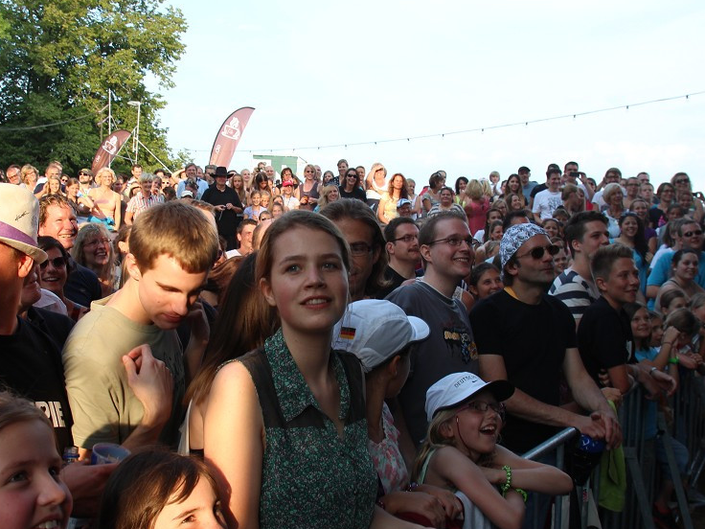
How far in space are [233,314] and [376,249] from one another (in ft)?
4.75

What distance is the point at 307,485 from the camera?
2098mm

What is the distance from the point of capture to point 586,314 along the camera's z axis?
16.6ft

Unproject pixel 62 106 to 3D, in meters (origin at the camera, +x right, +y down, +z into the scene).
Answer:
(-16.59, -9.04, 41.47)

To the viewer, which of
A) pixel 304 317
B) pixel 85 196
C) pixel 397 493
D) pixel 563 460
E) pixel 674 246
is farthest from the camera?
pixel 85 196

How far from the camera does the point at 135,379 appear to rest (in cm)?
237

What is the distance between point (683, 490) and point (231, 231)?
25.6 ft

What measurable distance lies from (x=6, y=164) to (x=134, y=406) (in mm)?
40975

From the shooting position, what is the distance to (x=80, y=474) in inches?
80.0

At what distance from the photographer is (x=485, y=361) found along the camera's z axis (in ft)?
14.2

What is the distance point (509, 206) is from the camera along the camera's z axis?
11579 mm

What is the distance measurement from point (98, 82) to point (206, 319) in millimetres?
42277

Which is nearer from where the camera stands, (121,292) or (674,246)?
(121,292)

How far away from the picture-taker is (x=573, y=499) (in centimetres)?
372

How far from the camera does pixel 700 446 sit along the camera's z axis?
7053 millimetres

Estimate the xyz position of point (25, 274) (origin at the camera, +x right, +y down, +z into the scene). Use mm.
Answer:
(-1065, 32, 2344)

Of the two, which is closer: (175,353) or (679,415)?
(175,353)

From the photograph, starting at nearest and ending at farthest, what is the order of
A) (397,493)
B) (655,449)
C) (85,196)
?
(397,493) → (655,449) → (85,196)

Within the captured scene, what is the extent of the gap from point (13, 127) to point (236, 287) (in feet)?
137

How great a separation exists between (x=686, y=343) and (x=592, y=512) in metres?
2.45

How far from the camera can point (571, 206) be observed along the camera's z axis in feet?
35.7

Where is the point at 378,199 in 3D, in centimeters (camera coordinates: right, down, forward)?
(42, -105, 1223)

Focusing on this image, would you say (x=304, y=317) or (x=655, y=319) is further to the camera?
(x=655, y=319)
